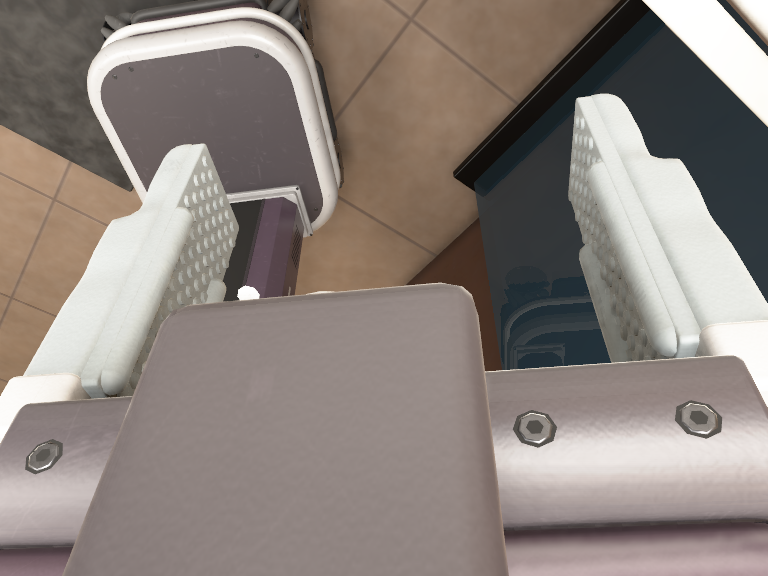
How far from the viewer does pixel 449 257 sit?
1570 millimetres

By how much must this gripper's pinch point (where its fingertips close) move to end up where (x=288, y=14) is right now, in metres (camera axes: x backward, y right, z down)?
(-0.932, -0.176, -0.466)

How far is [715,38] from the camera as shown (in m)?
0.35

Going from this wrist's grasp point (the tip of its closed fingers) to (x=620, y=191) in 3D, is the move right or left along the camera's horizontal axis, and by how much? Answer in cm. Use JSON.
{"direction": "right", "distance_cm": 4.3}

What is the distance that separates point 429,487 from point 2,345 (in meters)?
2.27

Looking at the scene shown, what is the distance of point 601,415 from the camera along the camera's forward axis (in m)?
0.07

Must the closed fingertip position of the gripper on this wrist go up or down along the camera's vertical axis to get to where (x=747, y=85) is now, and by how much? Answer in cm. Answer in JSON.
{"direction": "up", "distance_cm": 9.3}

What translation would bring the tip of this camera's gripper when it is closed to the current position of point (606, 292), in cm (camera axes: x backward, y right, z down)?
(3.1, 4.4, 3.2)

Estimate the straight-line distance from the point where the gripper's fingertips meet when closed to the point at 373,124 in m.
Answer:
1.25

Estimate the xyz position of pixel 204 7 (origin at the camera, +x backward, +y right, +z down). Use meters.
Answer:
(-1.092, -0.328, -0.512)

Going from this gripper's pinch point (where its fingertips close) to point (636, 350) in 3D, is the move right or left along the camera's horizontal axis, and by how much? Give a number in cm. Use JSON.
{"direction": "right", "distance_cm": 4.3}

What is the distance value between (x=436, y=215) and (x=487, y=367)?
0.47 metres

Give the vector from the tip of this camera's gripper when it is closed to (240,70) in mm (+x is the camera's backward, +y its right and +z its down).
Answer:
(-867, -247, -341)

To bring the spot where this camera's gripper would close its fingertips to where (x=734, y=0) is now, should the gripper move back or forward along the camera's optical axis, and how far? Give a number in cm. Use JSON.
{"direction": "forward", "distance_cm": 18.5}

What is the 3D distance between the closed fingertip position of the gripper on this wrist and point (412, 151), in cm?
128.8

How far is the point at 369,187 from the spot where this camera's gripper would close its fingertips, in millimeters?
1345

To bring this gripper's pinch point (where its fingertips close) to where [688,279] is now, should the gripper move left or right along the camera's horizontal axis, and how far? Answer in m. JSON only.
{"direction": "right", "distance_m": 0.046}

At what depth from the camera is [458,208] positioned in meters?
1.52

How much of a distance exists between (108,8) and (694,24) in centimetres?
118.2

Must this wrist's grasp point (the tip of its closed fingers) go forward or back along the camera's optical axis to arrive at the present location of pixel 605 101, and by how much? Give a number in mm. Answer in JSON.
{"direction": "back", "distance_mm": 20}
